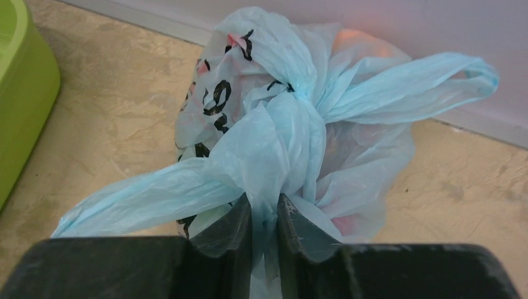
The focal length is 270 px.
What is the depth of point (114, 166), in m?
0.268
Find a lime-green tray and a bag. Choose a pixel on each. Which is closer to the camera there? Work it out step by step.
Lime-green tray: at (30, 77), depth ≈ 23.6 cm
Bag: at (309, 96), depth ≈ 17.4 cm
Depths: 17.4 < 23.6
Closer: bag
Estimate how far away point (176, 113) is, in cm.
28.7
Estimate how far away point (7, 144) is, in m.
0.230
